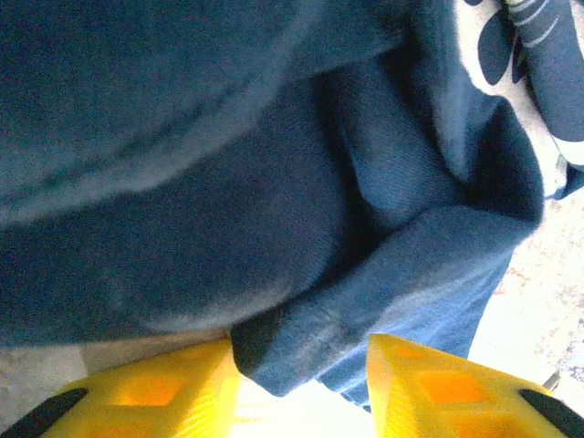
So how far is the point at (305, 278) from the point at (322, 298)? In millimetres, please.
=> approx. 7 mm
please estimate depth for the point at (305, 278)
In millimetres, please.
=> approx. 88 mm
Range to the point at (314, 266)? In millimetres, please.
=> approx. 89 mm
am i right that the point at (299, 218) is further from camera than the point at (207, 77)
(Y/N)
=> Y
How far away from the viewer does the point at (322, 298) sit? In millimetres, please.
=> approx. 90 mm
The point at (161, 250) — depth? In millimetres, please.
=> approx. 67 mm
